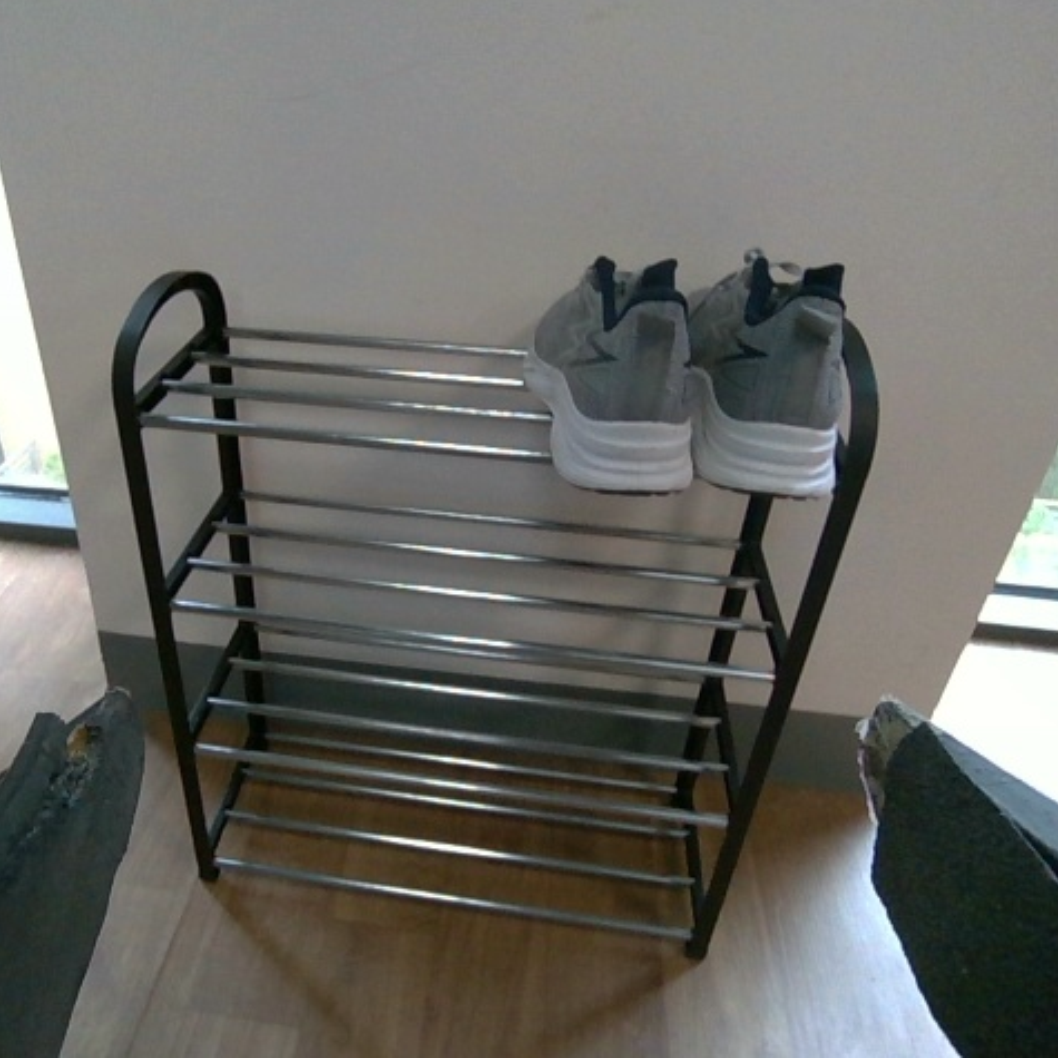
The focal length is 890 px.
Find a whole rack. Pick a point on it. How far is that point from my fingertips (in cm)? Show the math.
Where the fingertips would meet: pixel (493, 723), depth ≈ 10.2 cm
Whole rack: pixel (359, 756), depth ≈ 99.1 cm
Ahead = object depth - fingertip depth = 99.1 - 10.2 = 88.9 cm
Right of the fingertips ≈ -7.1 cm
Down from the fingertips ≈ 22.4 cm
Distance = √(ahead² + right² + down²) = √(88.9² + (-7.1)² + 22.4²) = 92.0 cm
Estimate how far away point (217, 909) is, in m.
0.827
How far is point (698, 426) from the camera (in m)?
0.516
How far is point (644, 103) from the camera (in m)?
0.588
